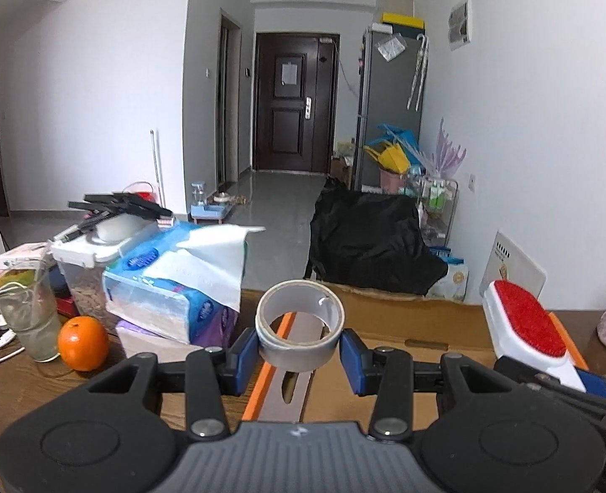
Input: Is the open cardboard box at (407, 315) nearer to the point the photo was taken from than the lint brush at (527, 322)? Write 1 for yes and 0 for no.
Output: 0
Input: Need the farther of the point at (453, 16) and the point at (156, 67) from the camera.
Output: It would be the point at (156, 67).
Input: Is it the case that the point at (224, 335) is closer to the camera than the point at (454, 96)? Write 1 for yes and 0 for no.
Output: 1
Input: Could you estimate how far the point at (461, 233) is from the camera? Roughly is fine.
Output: The camera is 167 centimetres from the point at (461, 233).
